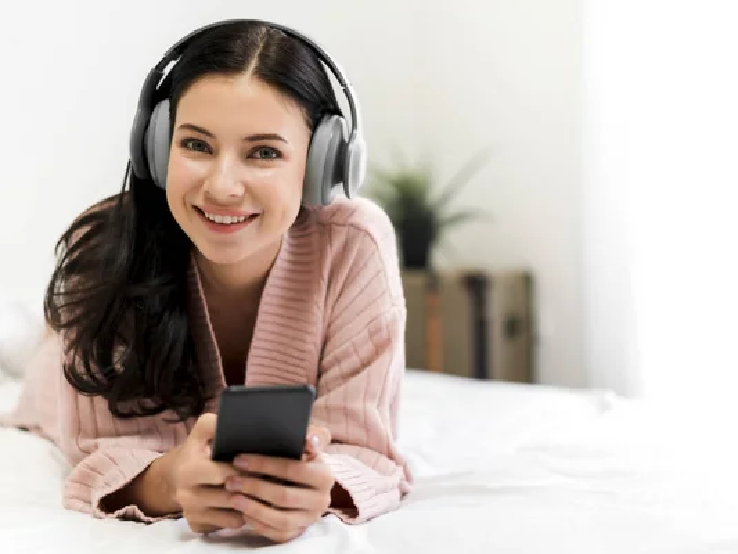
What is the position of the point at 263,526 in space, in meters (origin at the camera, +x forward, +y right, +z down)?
(0.85, -0.10, 0.23)

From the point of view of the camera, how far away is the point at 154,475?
37.5 inches

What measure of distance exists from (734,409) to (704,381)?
137mm

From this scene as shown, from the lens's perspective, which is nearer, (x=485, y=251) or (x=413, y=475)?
(x=413, y=475)

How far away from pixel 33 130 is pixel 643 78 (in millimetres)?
1297

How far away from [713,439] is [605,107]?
44.7 inches

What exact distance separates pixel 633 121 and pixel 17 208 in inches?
52.7

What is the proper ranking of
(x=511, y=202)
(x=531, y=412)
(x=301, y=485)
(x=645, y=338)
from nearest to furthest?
(x=301, y=485), (x=531, y=412), (x=645, y=338), (x=511, y=202)

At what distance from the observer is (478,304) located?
246 centimetres

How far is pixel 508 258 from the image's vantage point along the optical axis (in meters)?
2.73

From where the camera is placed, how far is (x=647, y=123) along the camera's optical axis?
2078 mm

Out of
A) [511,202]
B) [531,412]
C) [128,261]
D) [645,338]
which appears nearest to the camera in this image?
[128,261]

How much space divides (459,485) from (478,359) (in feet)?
4.56

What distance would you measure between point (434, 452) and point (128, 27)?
84cm

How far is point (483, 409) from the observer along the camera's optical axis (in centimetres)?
156

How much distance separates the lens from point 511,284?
2.54 meters

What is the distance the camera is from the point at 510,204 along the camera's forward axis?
107 inches

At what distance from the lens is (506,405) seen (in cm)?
158

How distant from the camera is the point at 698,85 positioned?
192 cm

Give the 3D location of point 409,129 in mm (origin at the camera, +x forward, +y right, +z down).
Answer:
(2946, 127, -465)

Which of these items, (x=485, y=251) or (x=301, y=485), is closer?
(x=301, y=485)

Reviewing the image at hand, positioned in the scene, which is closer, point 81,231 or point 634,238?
point 81,231

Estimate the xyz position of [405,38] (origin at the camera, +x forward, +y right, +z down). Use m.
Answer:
(2.89, 0.11, -0.74)
